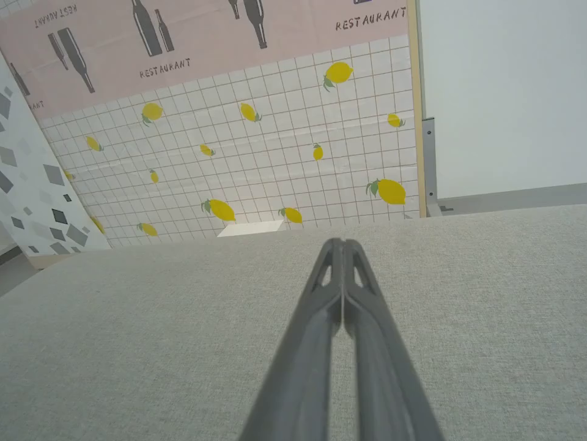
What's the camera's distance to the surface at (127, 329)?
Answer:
approx. 33.8 centimeters
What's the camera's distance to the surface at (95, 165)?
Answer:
approx. 111.2 centimeters
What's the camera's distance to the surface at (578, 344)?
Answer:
approx. 18.6 centimeters
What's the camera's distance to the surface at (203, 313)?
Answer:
approx. 32.6 centimeters
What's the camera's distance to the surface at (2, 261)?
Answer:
approx. 172.0 centimeters
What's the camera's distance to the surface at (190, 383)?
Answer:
approx. 25.0 centimeters
